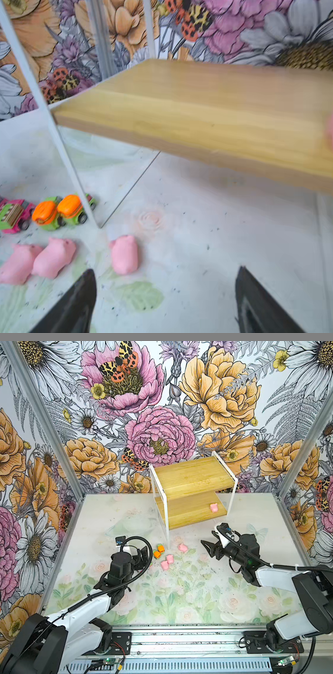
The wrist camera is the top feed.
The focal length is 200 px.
Would the loose pig near (123, 255) make it through a 2 cm-wide passage?

no

So how far is the thin white frame leg near (68, 163) from the loose pig near (123, 255)? No need to be exact.

approximately 11 cm

Depth reading at the loose pig near (123, 255)? No need to be exact.

approximately 23 cm

From the camera, how far is the thin white frame leg near (68, 163)? No need to be exact.

approximately 21 cm

